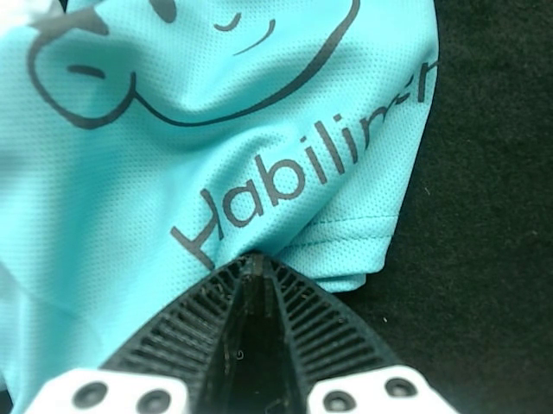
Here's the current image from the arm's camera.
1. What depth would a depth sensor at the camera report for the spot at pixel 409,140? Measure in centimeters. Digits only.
13.4
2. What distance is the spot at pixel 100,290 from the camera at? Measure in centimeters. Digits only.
12.6
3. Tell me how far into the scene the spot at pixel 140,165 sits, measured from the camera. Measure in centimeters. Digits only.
13.6
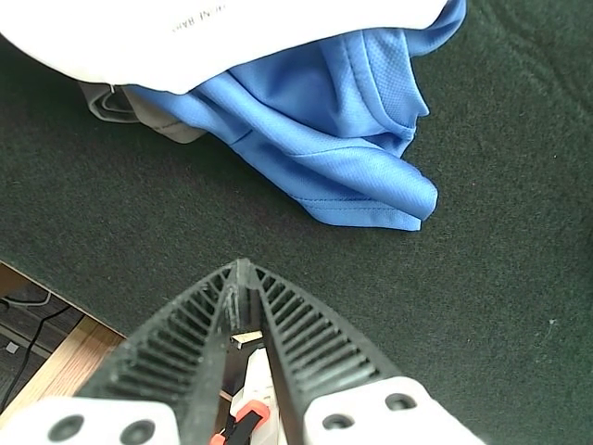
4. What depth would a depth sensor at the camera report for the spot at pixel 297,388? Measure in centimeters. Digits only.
8.6
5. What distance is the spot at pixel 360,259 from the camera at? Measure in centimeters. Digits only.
29.3
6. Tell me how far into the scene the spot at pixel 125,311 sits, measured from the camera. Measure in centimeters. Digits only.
29.6
